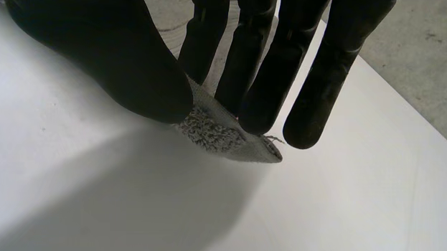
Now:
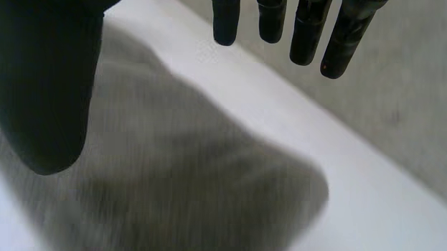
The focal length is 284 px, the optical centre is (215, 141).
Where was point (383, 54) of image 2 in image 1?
out of view
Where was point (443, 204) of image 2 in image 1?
[365, 64]
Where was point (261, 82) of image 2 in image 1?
out of view
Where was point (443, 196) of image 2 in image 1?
[368, 58]
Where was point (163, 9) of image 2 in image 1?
out of view
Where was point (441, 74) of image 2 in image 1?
out of view
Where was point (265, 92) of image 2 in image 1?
out of view
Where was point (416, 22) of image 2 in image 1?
out of view
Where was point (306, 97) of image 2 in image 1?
out of view
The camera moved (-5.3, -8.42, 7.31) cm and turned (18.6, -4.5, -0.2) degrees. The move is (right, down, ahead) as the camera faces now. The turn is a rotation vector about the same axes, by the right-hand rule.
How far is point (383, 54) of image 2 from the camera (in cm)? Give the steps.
Match in image 1: out of view, so can't triangulate
Depth ~ 55.1 cm
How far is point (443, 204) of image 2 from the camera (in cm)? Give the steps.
Match in image 1: (365, 64)
Lens distortion: small
Corrected for the turn = (365, 64) rotated by (-18.6, 4.5, 0.2) degrees = (389, 157)
Shift in x = 389 - 443 = -54 px
Pixels from centre = 389 - 215 = 174 px
Depth = (focal length * move right - pixels from centre * move ahead) / shift = (284 * (-5.3) - 174 * 7.31) / (-54) = (-1505.2 - 1271.94) / (-54) = -2777.14 / (-54) = 51.4 cm
